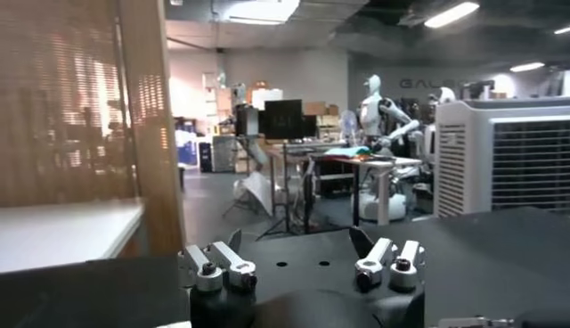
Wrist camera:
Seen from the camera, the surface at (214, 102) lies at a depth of 7.174 meters.
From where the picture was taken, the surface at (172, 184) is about 1.062 meters away.
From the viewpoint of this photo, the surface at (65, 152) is 1.198 meters away.
